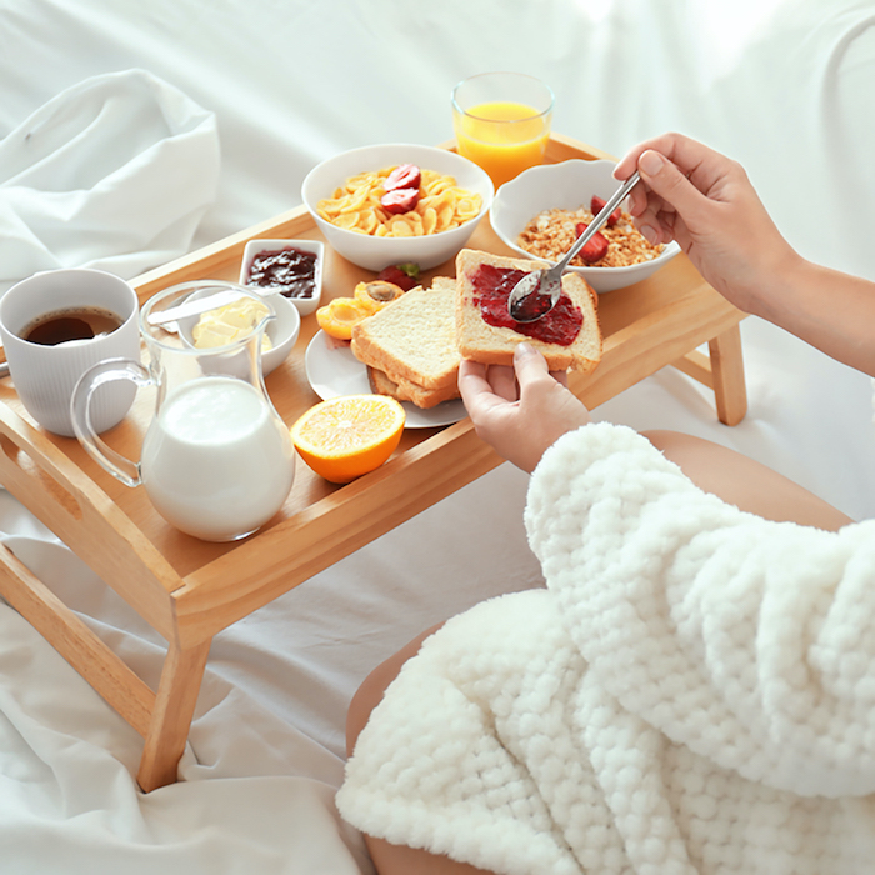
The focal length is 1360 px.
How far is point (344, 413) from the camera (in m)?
0.884
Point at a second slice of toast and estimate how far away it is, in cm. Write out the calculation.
Pixel: (519, 333)
Edge pixels: (456, 289), (600, 345)
Span in the image = √((600 − 456)² + (345 − 289)²) = 155 px
Actual span ≈ 10.8 cm
Distance = focal length × actual span ÷ span in the image = 1360 × 10.8 ÷ 155 = 94.8 cm
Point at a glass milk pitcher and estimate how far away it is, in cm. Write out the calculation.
Pixel: (199, 423)
Edge pixels: (154, 298), (239, 538)
Span in the image = √((239 − 154)² + (538 − 298)²) = 255 px
Actual span ≈ 15.0 cm
Distance = focal length × actual span ÷ span in the image = 1360 × 15.0 ÷ 255 = 80.0 cm
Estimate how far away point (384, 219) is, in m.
1.059
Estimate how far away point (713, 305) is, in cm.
102.9
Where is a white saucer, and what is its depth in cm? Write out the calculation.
Pixel: (355, 381)
Edge pixels: (305, 356), (456, 421)
Span in the image = √((456 − 305)² + (421 − 356)²) = 164 px
Actual span ≈ 11.6 cm
Distance = focal length × actual span ÷ span in the image = 1360 × 11.6 ÷ 164 = 96.2 cm
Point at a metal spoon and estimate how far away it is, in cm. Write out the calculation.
Pixel: (551, 278)
Edge pixels: (514, 320), (638, 174)
Span in the image = √((638 − 514)² + (320 − 174)²) = 192 px
Actual span ≈ 13.6 cm
Distance = focal length × actual span ÷ span in the image = 1360 × 13.6 ÷ 192 = 96.3 cm
